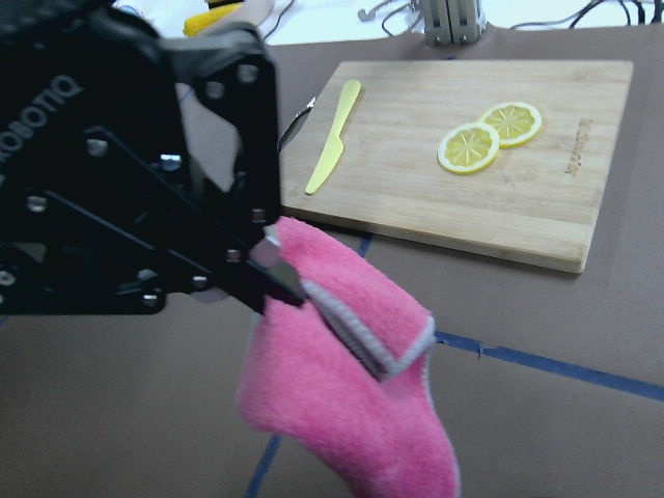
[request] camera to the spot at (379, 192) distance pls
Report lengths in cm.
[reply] 46.5 centimetres
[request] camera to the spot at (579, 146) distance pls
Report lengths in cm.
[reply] 41.9 centimetres
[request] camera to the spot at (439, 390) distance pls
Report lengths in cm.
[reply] 35.1 centimetres
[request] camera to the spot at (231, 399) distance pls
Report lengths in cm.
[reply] 40.1 centimetres
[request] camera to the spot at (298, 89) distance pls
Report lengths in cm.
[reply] 64.6 centimetres
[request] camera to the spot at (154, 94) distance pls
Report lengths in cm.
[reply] 12.4 centimetres
